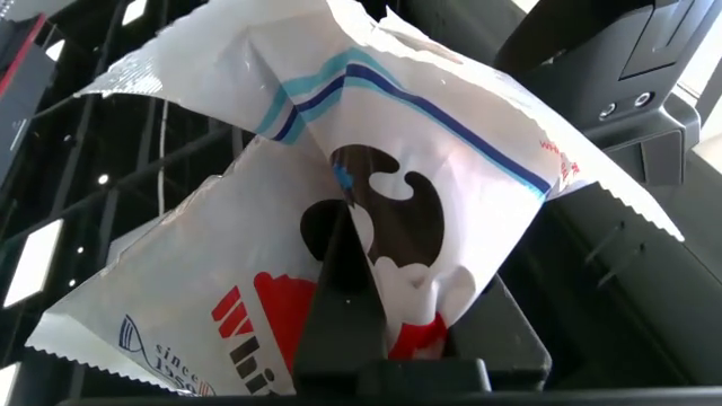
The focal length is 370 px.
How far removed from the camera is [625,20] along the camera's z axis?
14.3cm

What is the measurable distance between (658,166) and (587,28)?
0.393 ft

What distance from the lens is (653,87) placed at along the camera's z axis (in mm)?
173

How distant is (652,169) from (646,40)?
0.10 metres

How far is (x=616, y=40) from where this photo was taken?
0.486ft

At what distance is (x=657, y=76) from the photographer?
0.17 m

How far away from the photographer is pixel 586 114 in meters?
0.17

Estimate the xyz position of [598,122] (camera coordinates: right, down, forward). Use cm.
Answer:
(11.7, -3.9, 17.8)

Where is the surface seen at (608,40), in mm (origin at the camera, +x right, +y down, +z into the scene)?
(101, -65, 147)

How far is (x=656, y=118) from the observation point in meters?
0.19

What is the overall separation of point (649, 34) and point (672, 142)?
79 millimetres

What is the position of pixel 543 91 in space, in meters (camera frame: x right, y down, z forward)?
(0.079, -0.047, 0.157)

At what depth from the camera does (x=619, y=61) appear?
0.16m

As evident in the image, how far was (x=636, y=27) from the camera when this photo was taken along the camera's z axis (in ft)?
0.48

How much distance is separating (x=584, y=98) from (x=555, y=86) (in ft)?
0.07

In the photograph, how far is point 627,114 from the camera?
181mm
